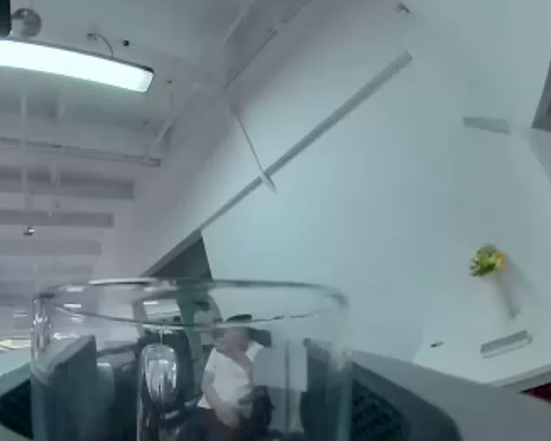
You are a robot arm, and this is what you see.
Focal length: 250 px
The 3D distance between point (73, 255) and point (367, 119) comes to 5.95 metres.
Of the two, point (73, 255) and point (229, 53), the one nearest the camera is point (229, 53).
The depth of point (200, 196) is 2.51 metres.
